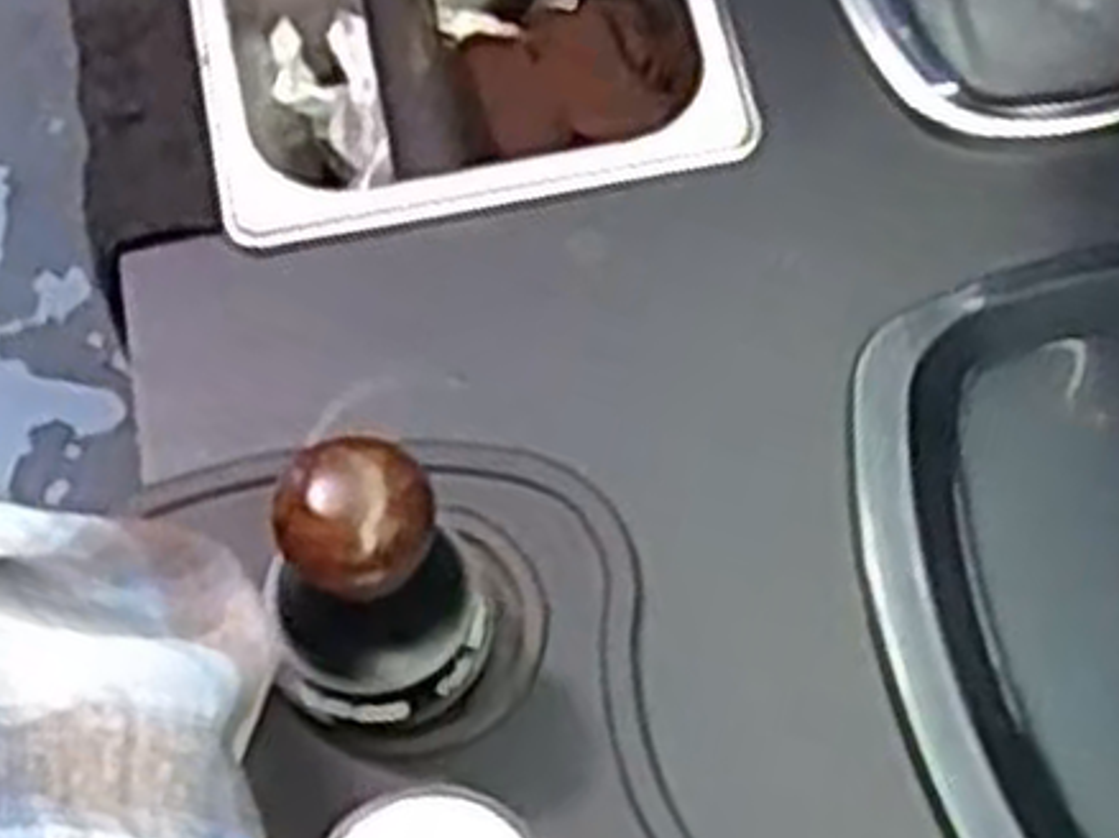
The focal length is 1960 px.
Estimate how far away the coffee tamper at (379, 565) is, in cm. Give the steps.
Opposite edges: (379, 437), (379, 731)
Real size ≈ 7.8 cm
Apparent size = 731 - 437 = 294 px
Distance = focal length × real size / apparent size = 1960 × 7.8 / 294 = 52.0 cm
